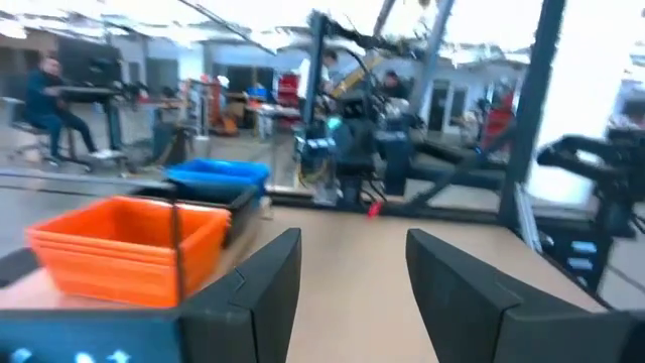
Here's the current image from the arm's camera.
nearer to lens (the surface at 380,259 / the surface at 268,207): the surface at 380,259
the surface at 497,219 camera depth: 65.1 centimeters
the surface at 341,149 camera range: 57.9 centimeters
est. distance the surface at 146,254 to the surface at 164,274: 2.6 centimeters
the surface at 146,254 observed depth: 31.2 centimeters
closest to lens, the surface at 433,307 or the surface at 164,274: the surface at 433,307
